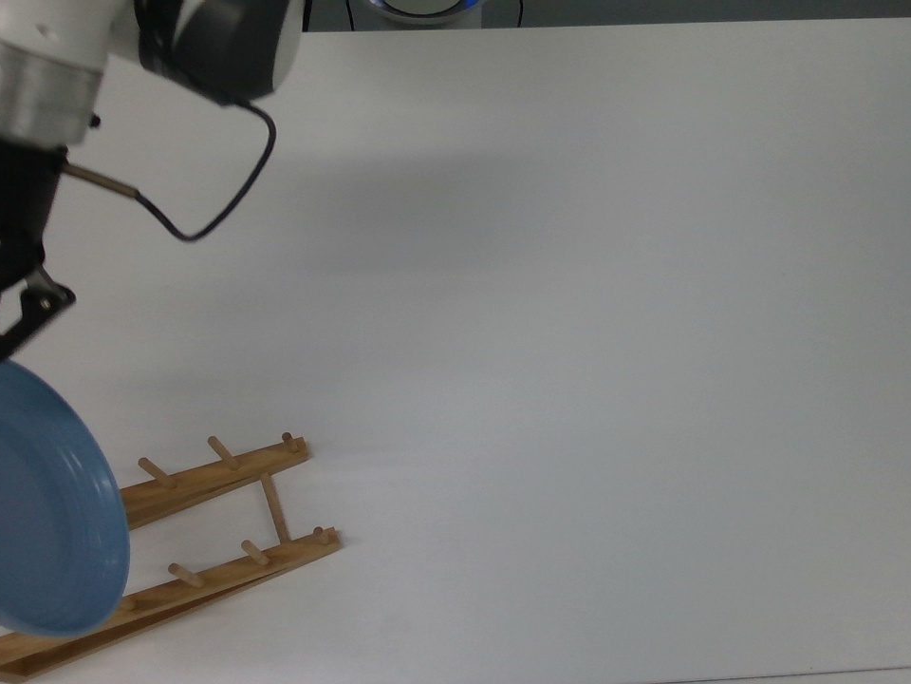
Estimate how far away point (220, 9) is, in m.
0.518
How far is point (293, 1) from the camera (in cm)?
55.1
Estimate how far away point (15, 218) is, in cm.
48.0
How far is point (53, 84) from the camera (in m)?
0.458
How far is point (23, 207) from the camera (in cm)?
48.1
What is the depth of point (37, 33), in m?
0.444
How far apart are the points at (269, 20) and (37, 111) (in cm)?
15.1
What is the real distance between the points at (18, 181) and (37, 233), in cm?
3.6
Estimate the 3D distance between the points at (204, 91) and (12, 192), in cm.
14.5
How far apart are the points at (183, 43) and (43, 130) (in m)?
0.108
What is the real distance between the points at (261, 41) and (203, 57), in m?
0.037
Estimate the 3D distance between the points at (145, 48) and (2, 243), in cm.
15.0
